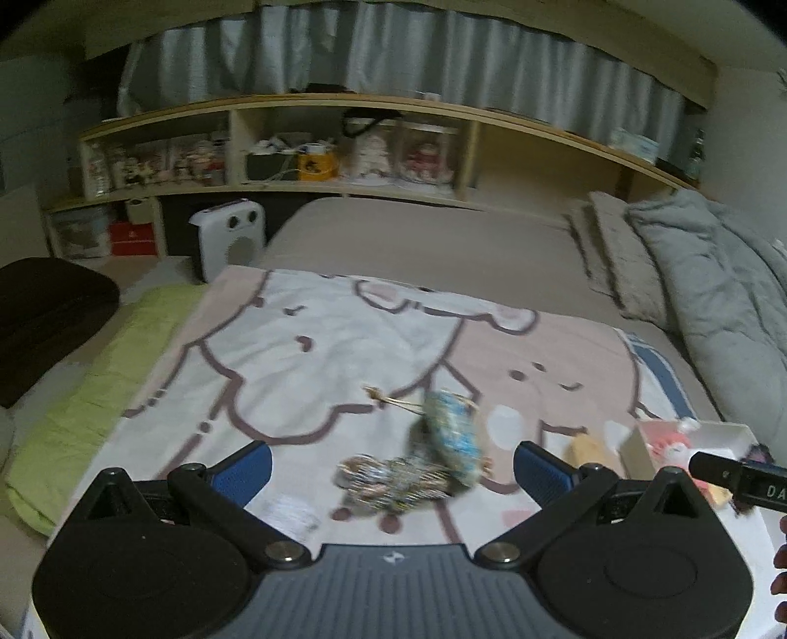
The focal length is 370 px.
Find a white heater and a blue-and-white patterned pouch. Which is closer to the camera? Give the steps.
White heater: at (229, 235), depth ≈ 91.0 cm
Blue-and-white patterned pouch: at (449, 437), depth ≈ 29.0 cm
Comparison: 29.0 < 91.0
Answer: blue-and-white patterned pouch
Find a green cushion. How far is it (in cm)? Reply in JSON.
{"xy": [99, 387], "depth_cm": 49.9}
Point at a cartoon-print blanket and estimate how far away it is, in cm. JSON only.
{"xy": [315, 353], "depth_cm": 44.7}
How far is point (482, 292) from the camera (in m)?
0.650
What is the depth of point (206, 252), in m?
0.874
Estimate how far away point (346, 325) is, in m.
0.498
